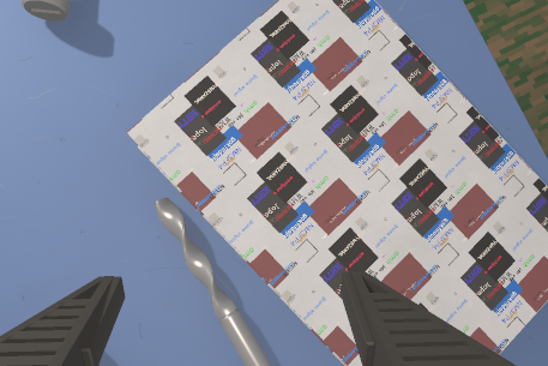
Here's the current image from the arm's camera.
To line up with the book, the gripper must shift right.
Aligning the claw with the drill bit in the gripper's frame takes 1 centimetre to the left and 7 centimetres down.
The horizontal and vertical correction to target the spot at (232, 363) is 1 centimetre to the left and 10 centimetres down.
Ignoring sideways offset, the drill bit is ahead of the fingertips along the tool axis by 8 centimetres.
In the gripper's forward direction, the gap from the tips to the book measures 10 centimetres.
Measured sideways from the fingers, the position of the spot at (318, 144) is 4 centimetres to the right.
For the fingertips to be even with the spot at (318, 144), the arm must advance 11 centimetres.
